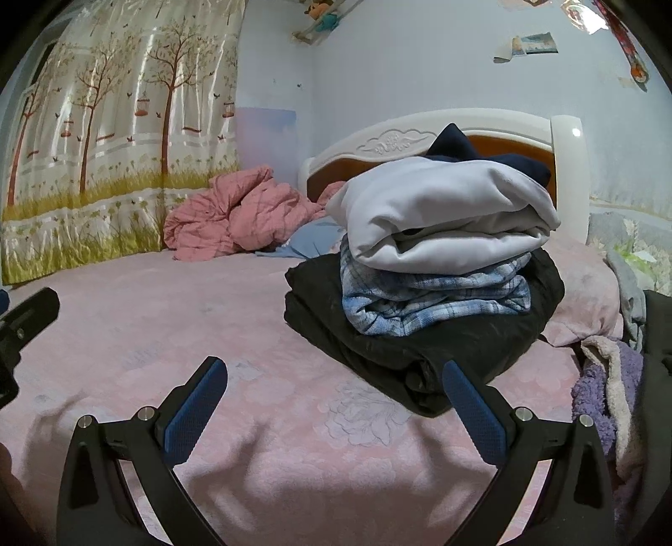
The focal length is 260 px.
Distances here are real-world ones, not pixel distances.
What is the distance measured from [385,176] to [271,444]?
23.6 cm

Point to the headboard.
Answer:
(567, 138)

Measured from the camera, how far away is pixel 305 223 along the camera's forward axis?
981mm

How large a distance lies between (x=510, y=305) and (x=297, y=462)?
22.7 cm

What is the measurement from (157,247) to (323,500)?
4.473 feet

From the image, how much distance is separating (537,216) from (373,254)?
0.168 m

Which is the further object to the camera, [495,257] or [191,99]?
[191,99]

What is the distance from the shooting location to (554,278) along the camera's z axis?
0.231m

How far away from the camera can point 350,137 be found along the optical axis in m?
1.161

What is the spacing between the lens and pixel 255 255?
93.5 cm

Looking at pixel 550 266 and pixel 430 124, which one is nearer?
pixel 550 266

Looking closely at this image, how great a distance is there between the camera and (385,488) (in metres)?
0.131

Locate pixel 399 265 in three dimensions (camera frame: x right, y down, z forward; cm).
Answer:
(4.4, -1.2, 17.3)

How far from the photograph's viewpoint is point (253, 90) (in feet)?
4.047

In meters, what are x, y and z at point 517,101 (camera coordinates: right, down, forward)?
(0.596, -0.595, 0.522)

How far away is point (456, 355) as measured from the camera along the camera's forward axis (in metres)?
0.162

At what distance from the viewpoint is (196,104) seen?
1045 millimetres

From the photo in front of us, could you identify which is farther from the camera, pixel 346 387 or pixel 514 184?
pixel 346 387
